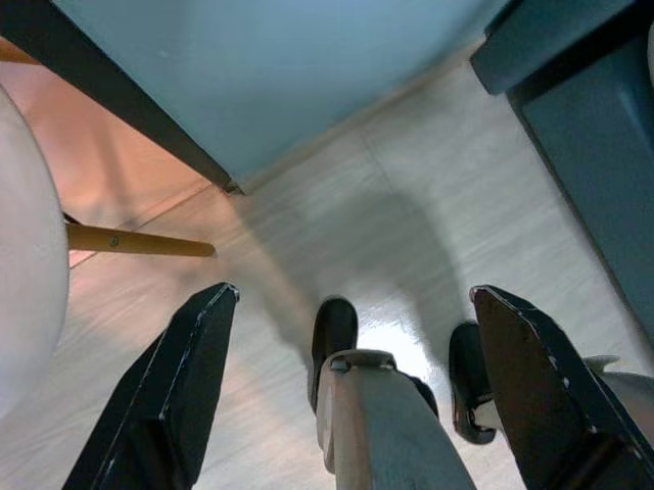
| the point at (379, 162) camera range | 26 in |
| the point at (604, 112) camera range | 19 in |
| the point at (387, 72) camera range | 20 in |
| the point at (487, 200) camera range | 26 in |
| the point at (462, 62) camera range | 25 in |
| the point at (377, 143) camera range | 25 in |
